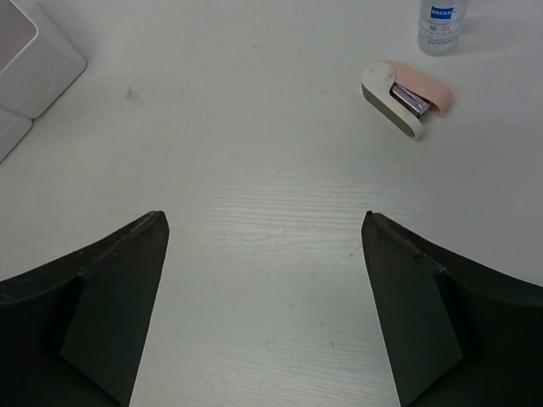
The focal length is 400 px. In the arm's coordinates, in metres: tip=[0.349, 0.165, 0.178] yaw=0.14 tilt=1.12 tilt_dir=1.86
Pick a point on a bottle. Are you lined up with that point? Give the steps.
Bottle: pixel (442, 13)
Going straight down, the gripper lands at: (332, 244)
Offset right in the image ~ 0.091 m
Offset up in the image ~ 0.150 m
Image right, in the arm's axes = (cos(yaw), sin(yaw)) = (cos(0.14), sin(0.14)) = (0.990, 0.140)
Image up, in the arm's axes = (-sin(yaw), cos(yaw)) = (-0.140, 0.990)
Move = offset right * image right + offset up * image up = 0.091 * (0.990, 0.140) + 0.150 * (-0.140, 0.990) = (0.069, 0.161) m
Goal = tip + move = (0.349, 0.165) + (0.069, 0.161) = (0.418, 0.326) m
Distance to move = sqrt(0.069**2 + 0.161**2) = 0.175 m
Lined up (within 0.02 m)? 0.175 >= 0.02, so no
